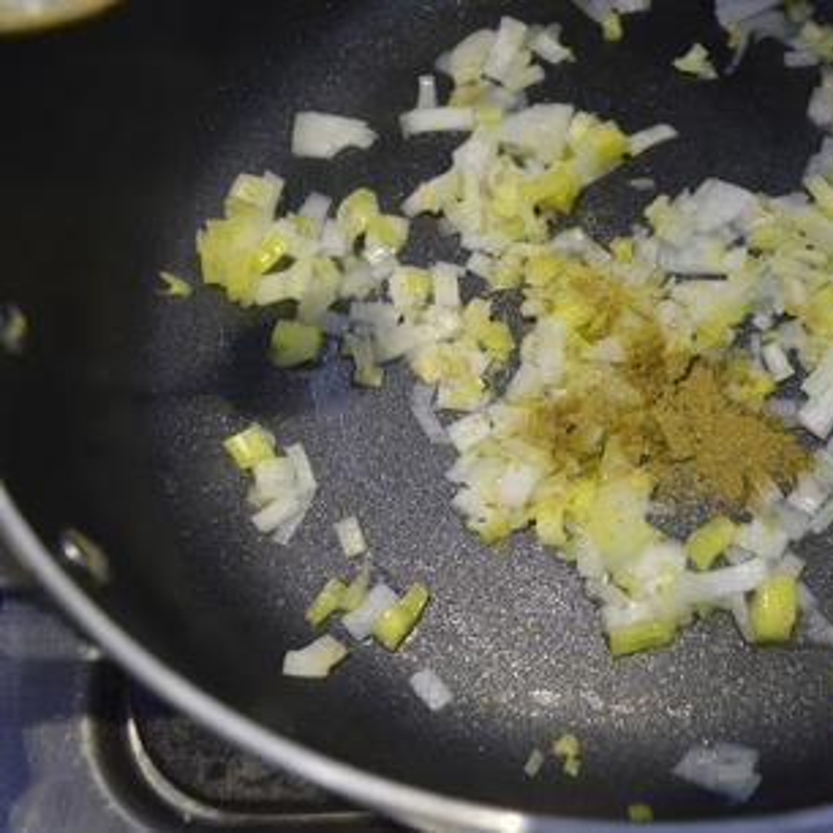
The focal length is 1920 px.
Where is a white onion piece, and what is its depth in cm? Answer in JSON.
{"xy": [722, 769], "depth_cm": 37.3}
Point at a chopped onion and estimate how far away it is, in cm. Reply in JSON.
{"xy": [328, 134], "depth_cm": 42.6}
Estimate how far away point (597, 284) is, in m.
0.405
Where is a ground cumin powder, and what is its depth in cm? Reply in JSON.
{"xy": [671, 428], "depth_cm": 39.2}
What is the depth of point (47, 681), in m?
0.370
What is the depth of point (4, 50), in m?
0.369
